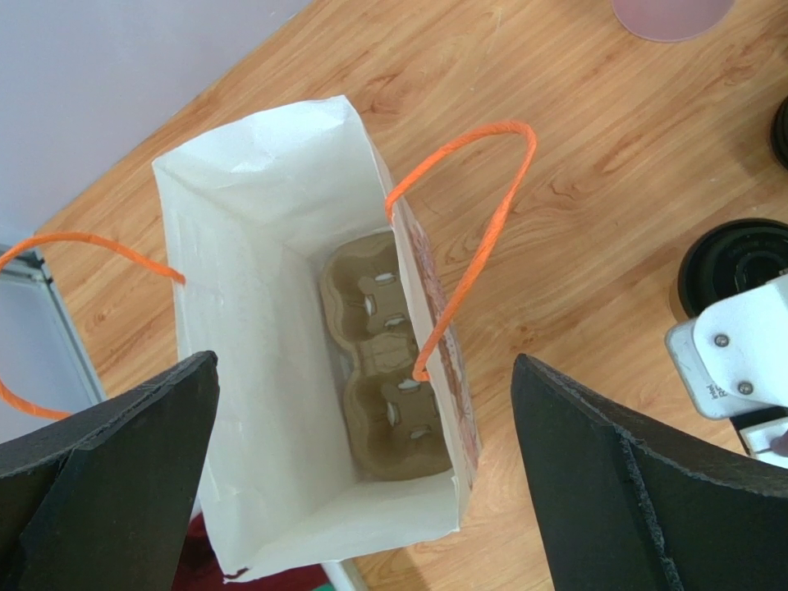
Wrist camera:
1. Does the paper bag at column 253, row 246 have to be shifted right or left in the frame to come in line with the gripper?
right
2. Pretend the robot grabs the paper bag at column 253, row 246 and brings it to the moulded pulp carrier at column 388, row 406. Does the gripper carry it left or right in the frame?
right
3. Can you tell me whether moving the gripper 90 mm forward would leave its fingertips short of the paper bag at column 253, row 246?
Yes.
